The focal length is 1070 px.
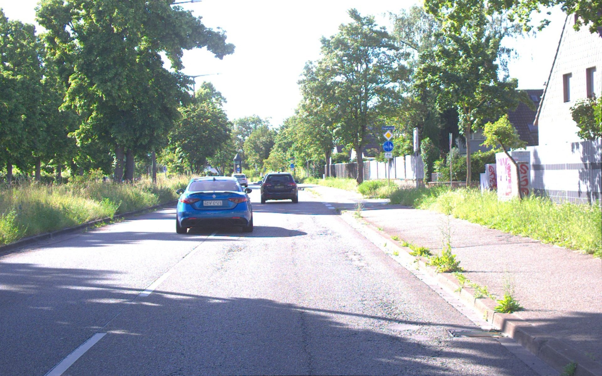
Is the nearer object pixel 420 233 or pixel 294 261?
pixel 294 261

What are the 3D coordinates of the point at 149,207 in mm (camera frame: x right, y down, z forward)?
(-5707, 892, 40969)

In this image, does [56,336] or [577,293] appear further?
[577,293]

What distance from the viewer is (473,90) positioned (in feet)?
101

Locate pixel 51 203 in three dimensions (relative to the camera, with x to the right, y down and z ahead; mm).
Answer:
(-7327, 571, 31772)

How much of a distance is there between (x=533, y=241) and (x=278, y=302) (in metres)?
7.70

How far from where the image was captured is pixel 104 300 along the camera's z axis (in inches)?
504

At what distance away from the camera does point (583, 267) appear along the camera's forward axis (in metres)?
14.2

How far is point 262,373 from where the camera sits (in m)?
8.12

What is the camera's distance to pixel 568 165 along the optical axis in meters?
32.8

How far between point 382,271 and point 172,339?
22.4 ft

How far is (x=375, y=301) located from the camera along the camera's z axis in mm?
12736

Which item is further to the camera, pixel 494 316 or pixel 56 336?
pixel 494 316

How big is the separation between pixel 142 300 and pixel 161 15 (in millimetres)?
38044

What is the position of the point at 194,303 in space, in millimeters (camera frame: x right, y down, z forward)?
(-1206, 1372, 12409)

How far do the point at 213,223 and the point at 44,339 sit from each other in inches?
612

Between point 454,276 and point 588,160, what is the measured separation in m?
17.6

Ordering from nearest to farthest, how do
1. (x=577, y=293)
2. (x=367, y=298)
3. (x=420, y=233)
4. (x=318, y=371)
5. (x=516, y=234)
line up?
(x=318, y=371)
(x=577, y=293)
(x=367, y=298)
(x=516, y=234)
(x=420, y=233)

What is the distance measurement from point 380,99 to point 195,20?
20296 millimetres

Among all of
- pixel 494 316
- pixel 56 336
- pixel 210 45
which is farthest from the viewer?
pixel 210 45

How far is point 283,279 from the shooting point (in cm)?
1503

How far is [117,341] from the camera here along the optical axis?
968 centimetres

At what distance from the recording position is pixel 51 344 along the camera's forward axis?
379 inches
